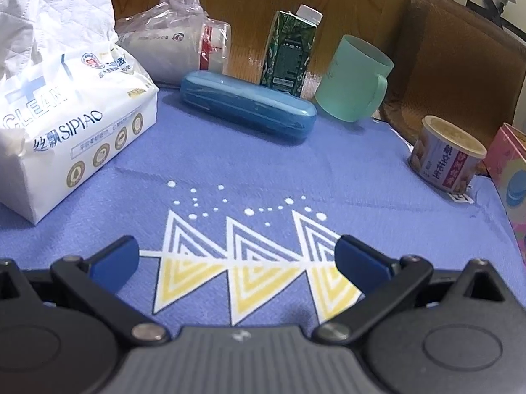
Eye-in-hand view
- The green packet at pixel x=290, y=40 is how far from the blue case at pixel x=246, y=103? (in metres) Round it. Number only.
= 0.09
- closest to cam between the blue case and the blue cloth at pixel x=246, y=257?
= blue cloth
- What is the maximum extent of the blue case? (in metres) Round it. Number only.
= 0.14
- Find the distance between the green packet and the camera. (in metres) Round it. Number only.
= 0.31
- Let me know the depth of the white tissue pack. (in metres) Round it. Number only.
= 0.17
